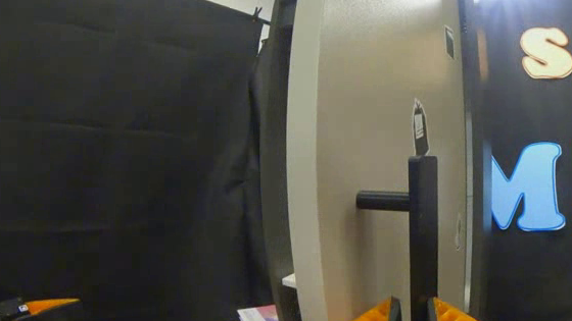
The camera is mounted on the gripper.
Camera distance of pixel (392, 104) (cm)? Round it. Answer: Maybe 19 centimeters.
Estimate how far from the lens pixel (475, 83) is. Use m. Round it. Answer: Roughly 0.36 meters.
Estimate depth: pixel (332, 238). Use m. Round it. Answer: It's about 0.13 meters away.
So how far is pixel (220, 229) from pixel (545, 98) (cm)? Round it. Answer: It comes to 123 centimeters.
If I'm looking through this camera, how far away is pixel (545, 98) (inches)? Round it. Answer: Pixel (545, 98) sits about 27 inches away.
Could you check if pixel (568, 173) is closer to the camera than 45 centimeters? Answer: No.
